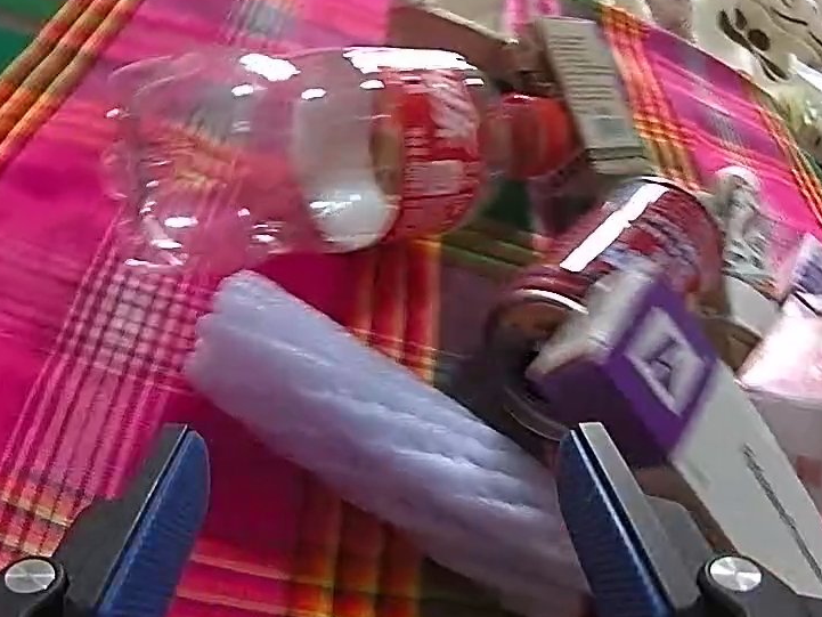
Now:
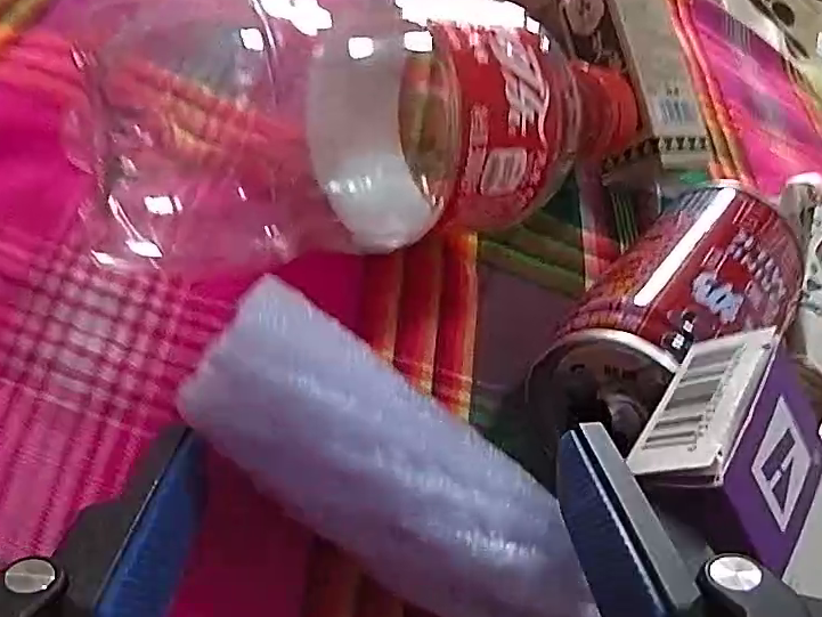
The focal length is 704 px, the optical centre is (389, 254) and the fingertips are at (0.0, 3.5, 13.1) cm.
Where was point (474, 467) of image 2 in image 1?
[437, 419]
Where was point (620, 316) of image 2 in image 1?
[541, 280]
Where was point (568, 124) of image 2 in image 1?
[496, 139]
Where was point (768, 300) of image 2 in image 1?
[680, 264]
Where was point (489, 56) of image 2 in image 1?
[421, 89]
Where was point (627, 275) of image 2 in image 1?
[555, 251]
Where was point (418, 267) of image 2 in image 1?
[388, 265]
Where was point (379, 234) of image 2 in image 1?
[345, 237]
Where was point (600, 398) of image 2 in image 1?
[534, 349]
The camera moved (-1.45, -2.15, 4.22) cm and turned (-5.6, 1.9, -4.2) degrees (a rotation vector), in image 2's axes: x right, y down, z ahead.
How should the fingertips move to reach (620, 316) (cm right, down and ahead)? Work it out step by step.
Same point in image 1: (541, 280)
Lens distortion: small
Without the rotation = (541, 280) rotated by (5.6, -1.9, 4.2) degrees = (517, 221)
Shift in x = 517 - 620 = -103 px
Pixels from centre = 517 - 389 = 128 px
Depth = (focal length * move right - pixels from centre * move ahead) / shift = (704 * (-1.45) - 128 * 4.22) / (-103) = (-1020.8 - 540.16) / (-103) = -1560.96 / (-103) = 15.2 cm
Right of the camera ~ 5.2 cm
Down from the camera ~ 1.4 cm
From the fingertips = (right, down, depth) - fingertips = (5.2, 1.4, 15.2) - (0.0, 3.5, 13.1) = (5.2, -2.1, 2.1) cm
Is that point where the fingertips would close? no
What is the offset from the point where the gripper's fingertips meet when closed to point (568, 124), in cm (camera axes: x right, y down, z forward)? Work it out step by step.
Same point in image 1: (496, 139)
Lens distortion: small
Without the rotation = (496, 139) rotated by (5.6, -1.9, 4.2) degrees = (485, 75)
Shift in x = 485 - 568 = -83 px
Pixels from centre = 485 - 389 = 96 px
Depth = (focal length * move right - pixels from centre * move ahead) / shift = (704 * (-1.45) - 96 * 4.22) / (-83) = (-1020.8 - 405.12) / (-83) = -1425.92 / (-83) = 17.2 cm
Right of the camera ~ 4.5 cm
Down from the camera ~ -3.3 cm
From the fingertips = (right, down, depth) - fingertips = (4.5, -3.3, 17.2) - (0.0, 3.5, 13.1) = (4.5, -6.8, 4.1) cm
Is that point where the fingertips would close? no
